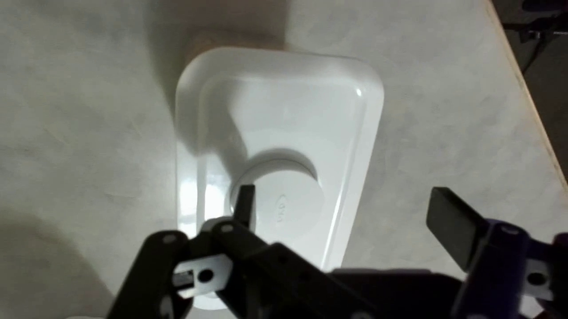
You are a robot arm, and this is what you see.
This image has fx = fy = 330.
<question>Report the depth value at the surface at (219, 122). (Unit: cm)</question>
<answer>I'd estimate 15.5 cm.</answer>
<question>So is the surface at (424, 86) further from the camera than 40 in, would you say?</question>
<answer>no</answer>
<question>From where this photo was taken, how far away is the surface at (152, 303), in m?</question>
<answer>Roughly 0.081 m.</answer>
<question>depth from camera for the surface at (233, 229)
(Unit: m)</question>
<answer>Approximately 0.114 m.</answer>
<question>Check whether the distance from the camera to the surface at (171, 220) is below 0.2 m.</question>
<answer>no</answer>
